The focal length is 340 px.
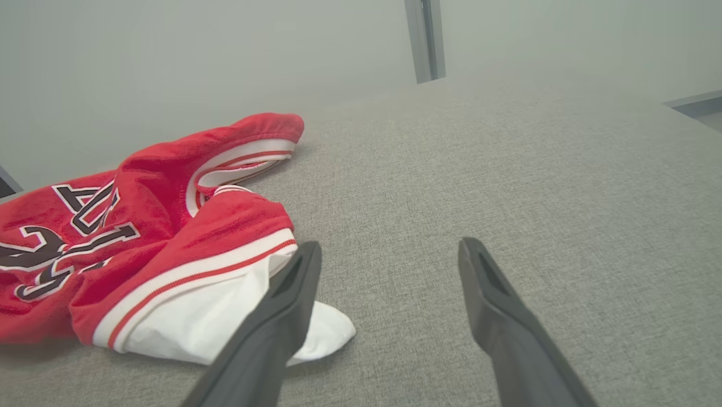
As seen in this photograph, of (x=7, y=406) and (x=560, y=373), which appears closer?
(x=560, y=373)

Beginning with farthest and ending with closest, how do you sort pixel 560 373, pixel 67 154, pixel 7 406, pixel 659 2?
pixel 67 154
pixel 659 2
pixel 7 406
pixel 560 373

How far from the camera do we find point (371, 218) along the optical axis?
0.232 meters

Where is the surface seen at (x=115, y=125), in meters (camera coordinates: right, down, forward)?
(-0.525, -0.166, 0.770)

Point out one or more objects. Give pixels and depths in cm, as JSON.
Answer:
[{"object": "upright post", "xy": [420, 11], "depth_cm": 67.3}]

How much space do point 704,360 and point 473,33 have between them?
71.2cm

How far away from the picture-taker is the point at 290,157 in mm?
322

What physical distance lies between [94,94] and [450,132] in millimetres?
767

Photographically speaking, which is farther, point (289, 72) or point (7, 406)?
point (289, 72)

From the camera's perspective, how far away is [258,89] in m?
0.740

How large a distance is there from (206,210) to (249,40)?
58.4 cm

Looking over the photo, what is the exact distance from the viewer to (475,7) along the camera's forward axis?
0.673 metres

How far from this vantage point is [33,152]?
0.796 meters

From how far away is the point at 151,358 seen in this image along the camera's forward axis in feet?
0.611

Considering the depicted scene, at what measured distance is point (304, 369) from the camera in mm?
163

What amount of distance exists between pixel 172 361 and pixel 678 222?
287 millimetres

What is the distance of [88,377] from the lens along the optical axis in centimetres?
18.7

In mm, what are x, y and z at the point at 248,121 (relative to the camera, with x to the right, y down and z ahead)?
(-90, -65, 284)
